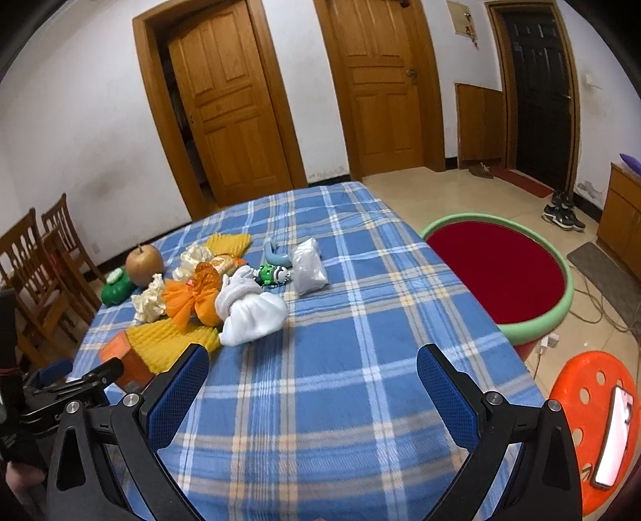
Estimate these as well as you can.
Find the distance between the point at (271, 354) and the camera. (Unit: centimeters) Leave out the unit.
20.7
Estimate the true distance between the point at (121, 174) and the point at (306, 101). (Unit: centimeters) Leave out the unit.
153.1
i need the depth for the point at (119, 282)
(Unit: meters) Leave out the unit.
0.332
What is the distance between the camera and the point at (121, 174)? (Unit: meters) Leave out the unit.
1.394
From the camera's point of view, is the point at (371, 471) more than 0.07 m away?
yes
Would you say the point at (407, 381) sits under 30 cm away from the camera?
yes
